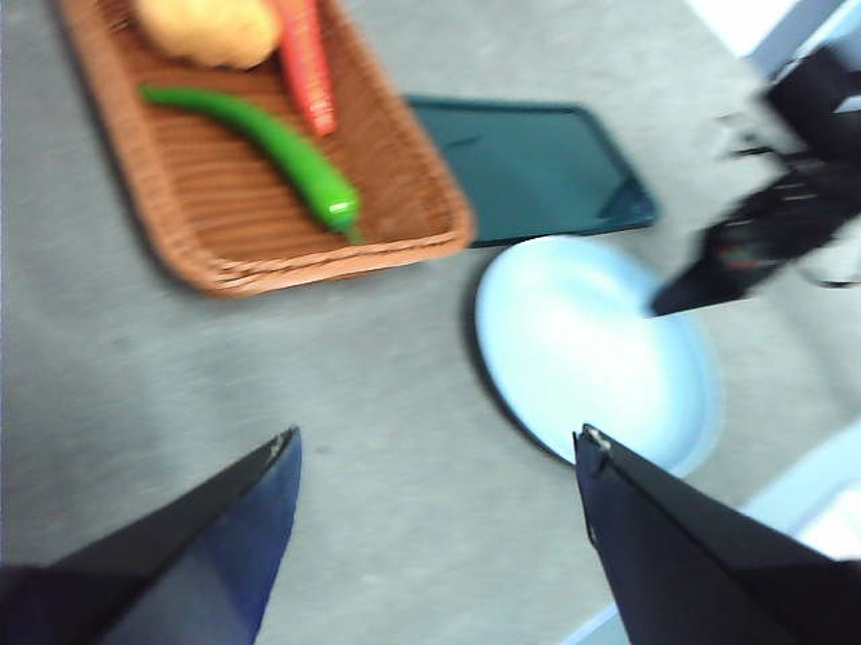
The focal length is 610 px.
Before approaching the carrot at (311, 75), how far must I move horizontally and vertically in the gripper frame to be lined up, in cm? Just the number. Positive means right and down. (-9.4, -8.5)
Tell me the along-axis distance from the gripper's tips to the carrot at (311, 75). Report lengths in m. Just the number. 0.368
